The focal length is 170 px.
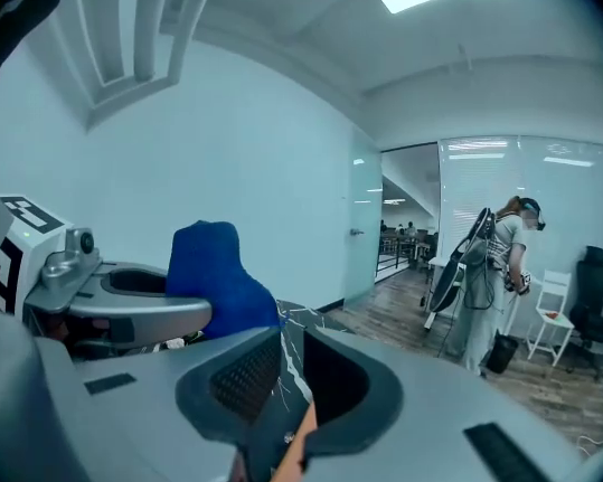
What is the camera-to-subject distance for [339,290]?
2031 millimetres

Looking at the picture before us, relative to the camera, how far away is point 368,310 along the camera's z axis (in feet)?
6.867

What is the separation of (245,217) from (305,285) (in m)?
0.905

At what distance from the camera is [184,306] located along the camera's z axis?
0.099 metres

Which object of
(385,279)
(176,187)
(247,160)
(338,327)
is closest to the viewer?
(338,327)

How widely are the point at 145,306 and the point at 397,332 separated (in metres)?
2.118

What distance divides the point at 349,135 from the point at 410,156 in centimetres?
107.8

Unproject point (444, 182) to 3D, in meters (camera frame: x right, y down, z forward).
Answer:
(1.957, -0.808, 1.867)

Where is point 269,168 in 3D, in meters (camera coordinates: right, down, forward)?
(-0.260, -0.594, 1.302)

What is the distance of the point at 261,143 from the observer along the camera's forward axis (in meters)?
1.236

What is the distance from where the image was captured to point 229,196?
1114 millimetres

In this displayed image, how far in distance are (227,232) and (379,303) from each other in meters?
2.645

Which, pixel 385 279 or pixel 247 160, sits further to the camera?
pixel 385 279

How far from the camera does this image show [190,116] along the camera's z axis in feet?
2.844

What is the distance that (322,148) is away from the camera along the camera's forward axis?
1.690 m

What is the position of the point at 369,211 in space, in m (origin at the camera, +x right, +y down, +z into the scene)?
(0.986, -0.424, 2.342)

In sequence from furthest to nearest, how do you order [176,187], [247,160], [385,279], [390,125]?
[385,279]
[390,125]
[247,160]
[176,187]

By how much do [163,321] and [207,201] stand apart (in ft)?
3.663

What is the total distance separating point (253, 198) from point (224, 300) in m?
1.207

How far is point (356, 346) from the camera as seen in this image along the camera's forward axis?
0.076 m

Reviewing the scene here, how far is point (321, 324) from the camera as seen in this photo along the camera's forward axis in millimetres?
516

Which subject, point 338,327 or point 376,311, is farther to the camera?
point 376,311

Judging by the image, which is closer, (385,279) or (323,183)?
(323,183)
